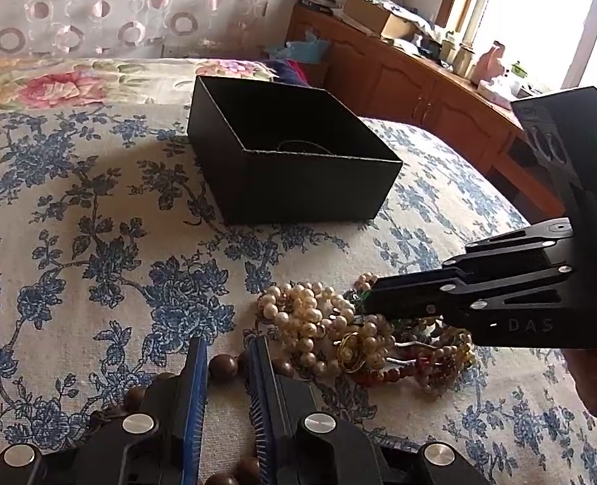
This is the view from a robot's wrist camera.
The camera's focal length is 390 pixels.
<question>Depth to the point at (271, 475), please. (in inches)</question>
<answer>Roughly 2.8 inches from the viewpoint.</answer>
<question>Along the viewing direction, how far away is the point at (384, 338) in inches?</question>
<answer>Roughly 7.7 inches.</answer>
<question>How far into the scene is the point at (180, 89), counting from the camera in inches?</question>
<answer>Estimated at 43.5 inches.</answer>
